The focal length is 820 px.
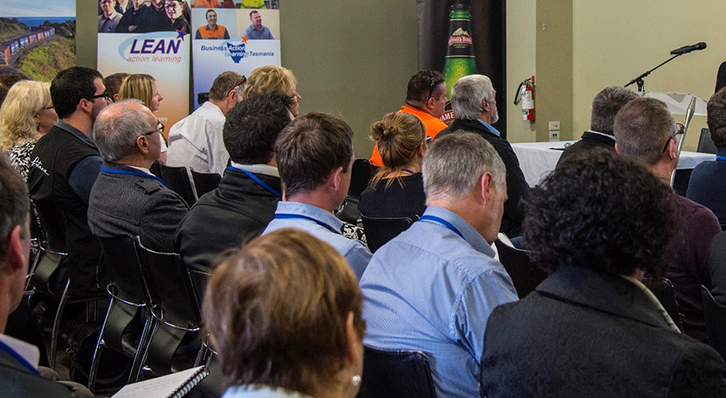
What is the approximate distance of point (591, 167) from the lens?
59.1 inches

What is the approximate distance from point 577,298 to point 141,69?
666cm

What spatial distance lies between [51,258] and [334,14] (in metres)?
5.65

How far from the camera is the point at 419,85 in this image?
5.53m

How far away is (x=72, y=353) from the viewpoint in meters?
3.75

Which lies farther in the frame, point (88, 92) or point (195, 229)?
point (88, 92)

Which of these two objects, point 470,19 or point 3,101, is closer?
point 3,101

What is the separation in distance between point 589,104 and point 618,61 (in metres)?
0.55

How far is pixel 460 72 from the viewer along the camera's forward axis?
823cm

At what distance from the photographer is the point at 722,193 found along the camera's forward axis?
3.26m

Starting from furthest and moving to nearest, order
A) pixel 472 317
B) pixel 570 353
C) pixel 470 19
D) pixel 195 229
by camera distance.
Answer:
1. pixel 470 19
2. pixel 195 229
3. pixel 472 317
4. pixel 570 353

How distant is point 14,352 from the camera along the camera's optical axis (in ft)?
4.01

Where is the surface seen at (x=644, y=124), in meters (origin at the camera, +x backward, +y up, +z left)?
(-2.92, 0.27, -1.01)

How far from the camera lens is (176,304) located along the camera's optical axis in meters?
2.92

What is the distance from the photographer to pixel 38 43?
7091mm

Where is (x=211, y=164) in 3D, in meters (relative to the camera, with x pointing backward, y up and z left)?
(-5.35, 0.22, 0.98)

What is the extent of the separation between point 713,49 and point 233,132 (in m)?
5.44

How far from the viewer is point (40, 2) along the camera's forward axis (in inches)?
278

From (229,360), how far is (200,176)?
3.80m

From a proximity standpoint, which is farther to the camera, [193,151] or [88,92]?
[193,151]

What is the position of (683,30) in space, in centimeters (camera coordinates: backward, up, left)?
(-719, 150, -285)

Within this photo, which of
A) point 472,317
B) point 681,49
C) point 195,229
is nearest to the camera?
point 472,317

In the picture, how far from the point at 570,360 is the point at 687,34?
21.5ft
